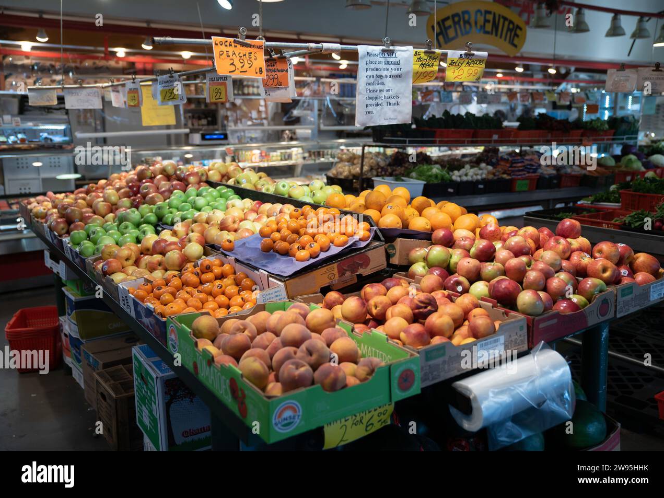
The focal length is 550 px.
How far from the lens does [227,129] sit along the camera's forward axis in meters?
10.3

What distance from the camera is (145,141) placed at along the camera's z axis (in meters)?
11.3

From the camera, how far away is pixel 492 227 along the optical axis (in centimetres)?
325

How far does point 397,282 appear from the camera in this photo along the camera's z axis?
9.52ft

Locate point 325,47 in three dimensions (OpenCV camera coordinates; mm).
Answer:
(-37, -1189, 3240)

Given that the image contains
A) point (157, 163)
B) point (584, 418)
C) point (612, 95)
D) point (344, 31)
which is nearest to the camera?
point (584, 418)

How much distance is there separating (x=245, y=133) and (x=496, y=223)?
8.20 metres

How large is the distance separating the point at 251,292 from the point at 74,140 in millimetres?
8179

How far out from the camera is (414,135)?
6.26 meters

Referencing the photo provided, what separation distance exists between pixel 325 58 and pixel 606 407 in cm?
868

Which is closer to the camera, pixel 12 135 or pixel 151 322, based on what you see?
pixel 151 322

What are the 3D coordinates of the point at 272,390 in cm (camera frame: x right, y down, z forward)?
(-21, 49, 191)

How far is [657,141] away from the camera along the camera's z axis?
1133 cm

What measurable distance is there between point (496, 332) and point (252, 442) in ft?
3.76

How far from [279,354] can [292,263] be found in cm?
103

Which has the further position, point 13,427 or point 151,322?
point 13,427

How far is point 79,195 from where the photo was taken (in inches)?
221

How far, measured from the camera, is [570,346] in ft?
17.0

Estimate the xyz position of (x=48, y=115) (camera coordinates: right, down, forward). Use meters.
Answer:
(-3.97, -1.87, 7.72)

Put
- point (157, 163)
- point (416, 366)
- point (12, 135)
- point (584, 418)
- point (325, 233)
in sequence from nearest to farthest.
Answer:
1. point (416, 366)
2. point (584, 418)
3. point (325, 233)
4. point (157, 163)
5. point (12, 135)

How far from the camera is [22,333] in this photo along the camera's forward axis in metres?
4.85

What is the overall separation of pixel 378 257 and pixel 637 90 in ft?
17.3

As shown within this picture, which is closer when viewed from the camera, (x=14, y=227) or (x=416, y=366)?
(x=416, y=366)
